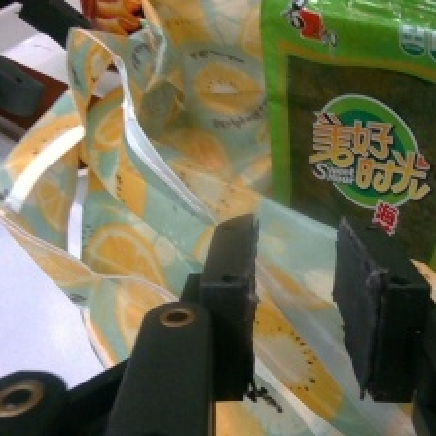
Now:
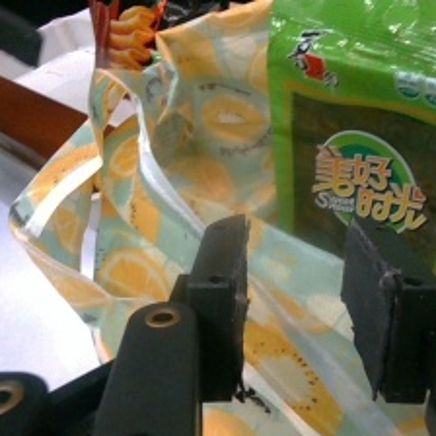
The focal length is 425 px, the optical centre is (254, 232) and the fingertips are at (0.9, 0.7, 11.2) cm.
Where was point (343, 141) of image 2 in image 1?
[342, 106]
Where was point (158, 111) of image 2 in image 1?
[146, 79]
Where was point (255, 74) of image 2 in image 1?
[249, 39]
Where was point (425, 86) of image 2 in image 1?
[431, 41]
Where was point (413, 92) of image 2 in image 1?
[418, 48]
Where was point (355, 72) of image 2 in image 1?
[355, 29]
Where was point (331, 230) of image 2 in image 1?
[330, 202]
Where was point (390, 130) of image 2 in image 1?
[393, 93]
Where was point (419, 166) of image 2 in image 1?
[423, 131]
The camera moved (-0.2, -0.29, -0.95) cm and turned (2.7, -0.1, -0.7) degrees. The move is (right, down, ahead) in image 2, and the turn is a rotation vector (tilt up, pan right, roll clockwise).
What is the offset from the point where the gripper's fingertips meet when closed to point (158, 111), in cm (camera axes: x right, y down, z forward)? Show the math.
Match in image 1: (146, 79)
Lens distortion: small, but there's too little parallax to triangulate reliably
Depth ≈ 22.2 cm
Right of the camera = (x - centre x) · depth / focal length = (158 - 254) · 22.2 / 425 = -5.0 cm
Down from the camera = (y - centre y) · depth / focal length = (111 - 232) · 22.2 / 425 = -6.3 cm
Offset = (right, down, depth) - fingertips = (-5.0, -6.3, 22.2) - (0.9, 0.7, 11.2) = (-5.9, -7.0, 11.0) cm
Between the fingers? no
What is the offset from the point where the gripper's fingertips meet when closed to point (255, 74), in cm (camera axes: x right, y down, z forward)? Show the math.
Match in image 1: (249, 39)
Lens distortion: small, but there's too little parallax to triangulate reliably
Depth ≈ 23.7 cm
Right of the camera = (x - centre x) · depth / focal length = (255 - 254) · 23.7 / 425 = 0.1 cm
Down from the camera = (y - centre y) · depth / focal length = (74 - 232) · 23.7 / 425 = -8.8 cm
Offset = (right, down, depth) - fingertips = (0.1, -8.8, 23.7) - (0.9, 0.7, 11.2) = (-0.8, -9.5, 12.5) cm
Between the fingers? no
